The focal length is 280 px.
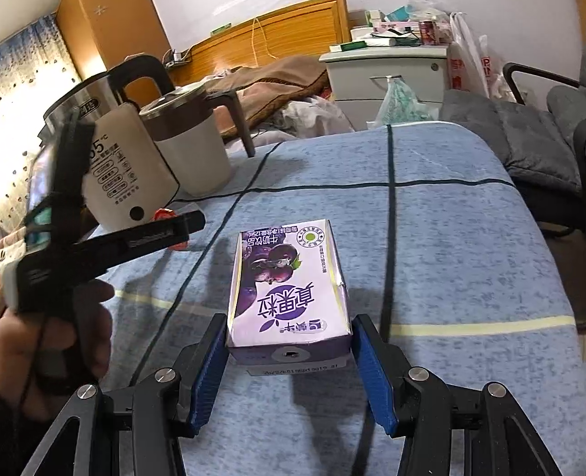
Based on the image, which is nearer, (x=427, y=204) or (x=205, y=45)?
(x=427, y=204)

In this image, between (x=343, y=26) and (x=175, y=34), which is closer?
(x=343, y=26)

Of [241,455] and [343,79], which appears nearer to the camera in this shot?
[241,455]

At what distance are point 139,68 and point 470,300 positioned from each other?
1.471 ft

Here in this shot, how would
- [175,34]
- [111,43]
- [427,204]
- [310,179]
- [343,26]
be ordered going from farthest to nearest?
[175,34]
[111,43]
[343,26]
[310,179]
[427,204]

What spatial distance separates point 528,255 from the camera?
0.495 feet

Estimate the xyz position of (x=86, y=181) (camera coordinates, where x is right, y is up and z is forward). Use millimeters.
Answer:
(-267, 77, 285)

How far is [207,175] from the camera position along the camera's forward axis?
33.5 centimetres

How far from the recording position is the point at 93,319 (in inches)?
5.68

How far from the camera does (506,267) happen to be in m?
0.151

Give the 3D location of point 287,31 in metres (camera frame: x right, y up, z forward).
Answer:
(-0.021, 0.997, 1.075)

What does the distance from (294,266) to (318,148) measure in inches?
9.87

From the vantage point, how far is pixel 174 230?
17.6 centimetres

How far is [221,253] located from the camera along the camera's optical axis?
24.3 centimetres

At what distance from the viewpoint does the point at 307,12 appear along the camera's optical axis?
0.965 m

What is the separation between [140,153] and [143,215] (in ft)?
0.278

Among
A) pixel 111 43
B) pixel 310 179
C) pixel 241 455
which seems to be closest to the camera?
pixel 241 455

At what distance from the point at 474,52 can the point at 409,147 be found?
2.725 ft

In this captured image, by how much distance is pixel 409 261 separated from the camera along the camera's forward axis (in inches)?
7.15

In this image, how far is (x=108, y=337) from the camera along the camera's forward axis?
153mm

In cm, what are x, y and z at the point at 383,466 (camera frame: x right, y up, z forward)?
(4.4, -10.7, 9.3)

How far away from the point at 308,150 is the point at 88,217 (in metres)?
0.427
